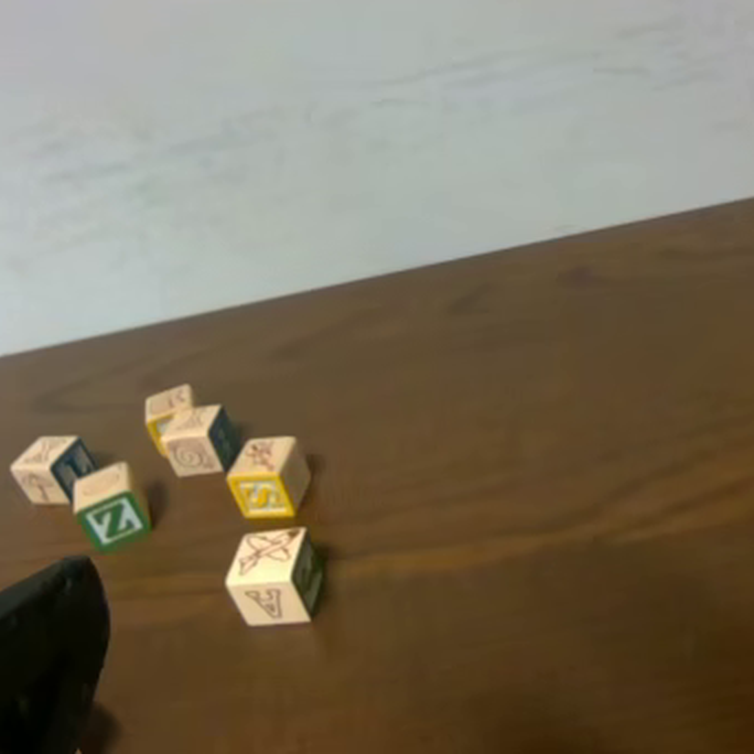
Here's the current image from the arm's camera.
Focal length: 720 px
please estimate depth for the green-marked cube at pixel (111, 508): Around 0.370 m.
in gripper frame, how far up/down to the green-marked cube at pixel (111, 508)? 0.155 m down.
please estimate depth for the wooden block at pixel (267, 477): Around 0.366 m.
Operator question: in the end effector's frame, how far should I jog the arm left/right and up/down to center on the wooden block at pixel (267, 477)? 0.092 m to the left, 0.138 m down.
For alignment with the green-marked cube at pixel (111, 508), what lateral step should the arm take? 0.175 m to the left.
